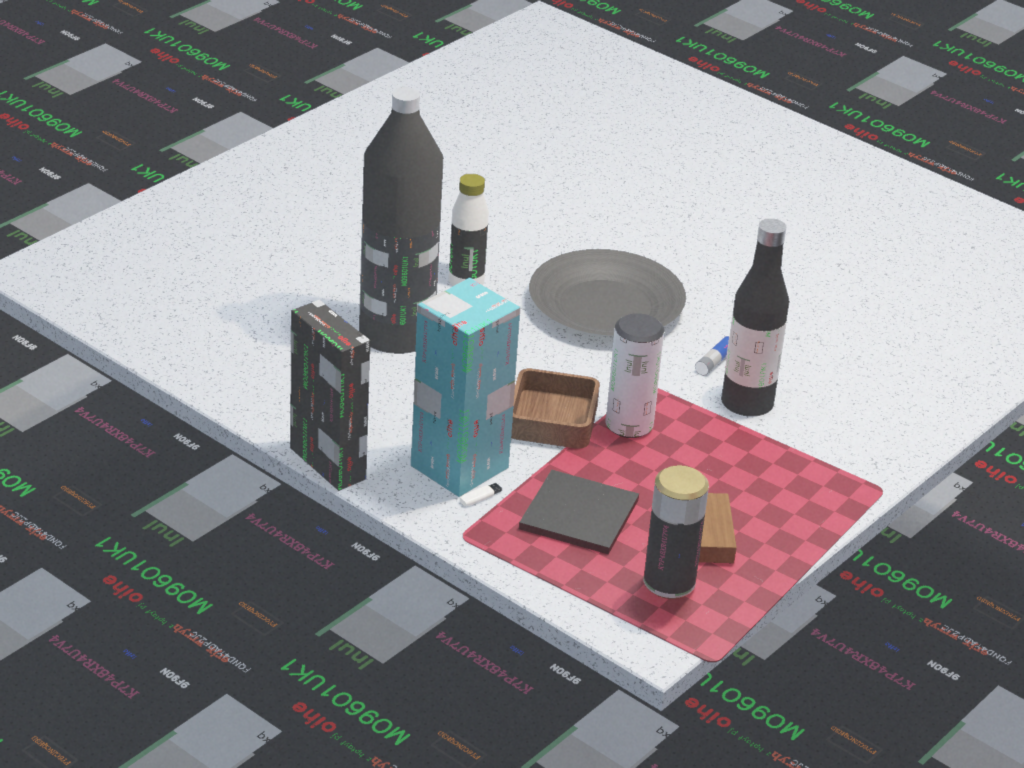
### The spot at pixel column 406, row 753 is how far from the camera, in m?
The range from the camera to the spot at pixel column 406, row 753 is 3.3 m.

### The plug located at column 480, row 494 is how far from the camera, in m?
The range from the camera to the plug located at column 480, row 494 is 2.5 m.

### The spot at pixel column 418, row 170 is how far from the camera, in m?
The range from the camera to the spot at pixel column 418, row 170 is 2.6 m.

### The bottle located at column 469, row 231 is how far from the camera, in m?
The range from the camera to the bottle located at column 469, row 231 is 2.8 m.

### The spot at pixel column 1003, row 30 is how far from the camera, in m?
The range from the camera to the spot at pixel column 1003, row 30 is 5.2 m.

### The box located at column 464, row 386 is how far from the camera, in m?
The range from the camera to the box located at column 464, row 386 is 2.5 m.

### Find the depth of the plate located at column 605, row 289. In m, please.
By my estimate, the plate located at column 605, row 289 is 2.9 m from the camera.

